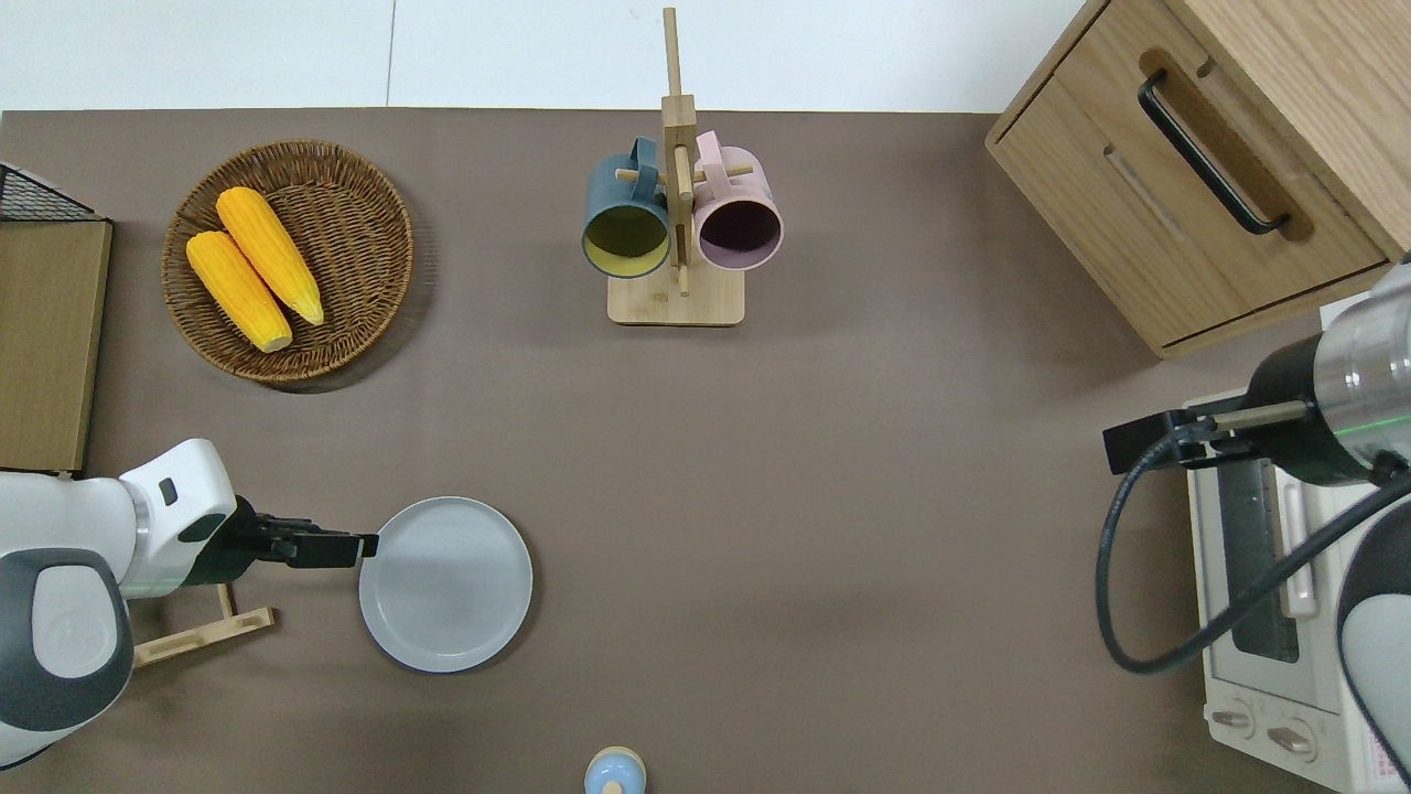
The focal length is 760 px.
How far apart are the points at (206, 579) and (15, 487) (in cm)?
15.2
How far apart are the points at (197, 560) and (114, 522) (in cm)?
7.7
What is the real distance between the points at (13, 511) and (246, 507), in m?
0.164
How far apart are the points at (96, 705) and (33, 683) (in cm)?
4.1
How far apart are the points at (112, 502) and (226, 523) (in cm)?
8.4
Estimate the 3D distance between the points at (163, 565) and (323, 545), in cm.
11.7
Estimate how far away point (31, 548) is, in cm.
46.9
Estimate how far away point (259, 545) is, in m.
0.622
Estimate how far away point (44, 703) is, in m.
0.434
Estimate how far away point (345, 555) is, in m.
0.665
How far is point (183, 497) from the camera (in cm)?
54.4
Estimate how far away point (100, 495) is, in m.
0.524
